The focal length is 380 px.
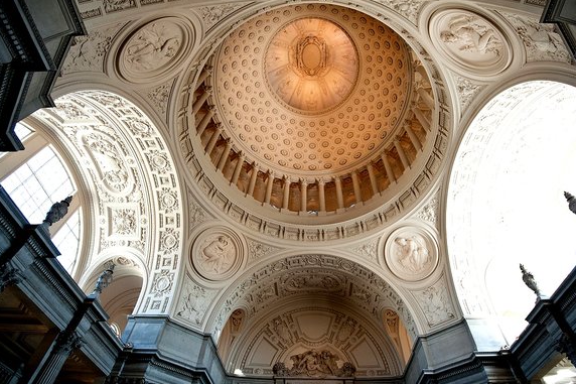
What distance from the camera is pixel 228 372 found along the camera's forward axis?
17.9 meters

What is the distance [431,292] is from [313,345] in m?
6.91

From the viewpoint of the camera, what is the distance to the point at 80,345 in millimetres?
11478

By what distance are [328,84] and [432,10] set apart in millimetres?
10150

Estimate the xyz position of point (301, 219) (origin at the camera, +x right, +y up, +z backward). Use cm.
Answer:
(68, -133, -1858)

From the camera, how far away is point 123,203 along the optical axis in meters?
16.1

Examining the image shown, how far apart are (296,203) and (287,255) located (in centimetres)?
319

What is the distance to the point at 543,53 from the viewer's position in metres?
9.50

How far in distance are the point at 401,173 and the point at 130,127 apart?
1189 cm

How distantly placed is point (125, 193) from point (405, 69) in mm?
13364

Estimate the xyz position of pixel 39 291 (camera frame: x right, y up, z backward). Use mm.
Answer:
(-6587, -2649, -10380)

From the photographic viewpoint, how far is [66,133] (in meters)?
14.7

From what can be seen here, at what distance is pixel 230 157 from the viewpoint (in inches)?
746

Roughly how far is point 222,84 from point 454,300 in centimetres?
1394

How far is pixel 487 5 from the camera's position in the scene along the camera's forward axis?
27.7 feet

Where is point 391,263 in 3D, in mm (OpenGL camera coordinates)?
(4607, -3185, -16839)

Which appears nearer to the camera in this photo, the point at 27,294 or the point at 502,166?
the point at 27,294

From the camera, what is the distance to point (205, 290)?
1647 cm

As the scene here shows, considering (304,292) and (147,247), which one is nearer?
(147,247)

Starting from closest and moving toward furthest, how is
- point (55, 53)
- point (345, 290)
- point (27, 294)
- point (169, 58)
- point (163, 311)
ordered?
point (55, 53)
point (27, 294)
point (169, 58)
point (163, 311)
point (345, 290)

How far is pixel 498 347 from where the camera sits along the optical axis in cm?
1322

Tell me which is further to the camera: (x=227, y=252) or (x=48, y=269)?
(x=227, y=252)

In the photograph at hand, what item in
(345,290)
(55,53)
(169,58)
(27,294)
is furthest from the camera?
(345,290)
